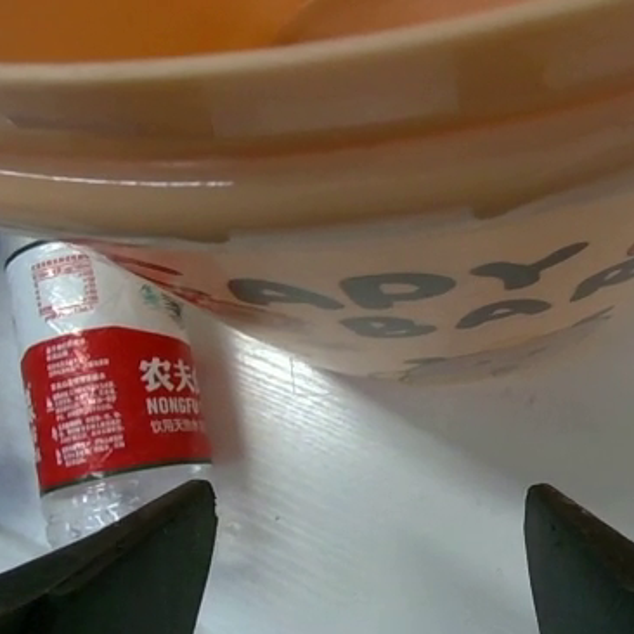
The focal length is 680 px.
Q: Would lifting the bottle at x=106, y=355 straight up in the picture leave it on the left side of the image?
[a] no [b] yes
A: [b]
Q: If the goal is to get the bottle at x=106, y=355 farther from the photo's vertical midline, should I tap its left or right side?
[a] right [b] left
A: [a]
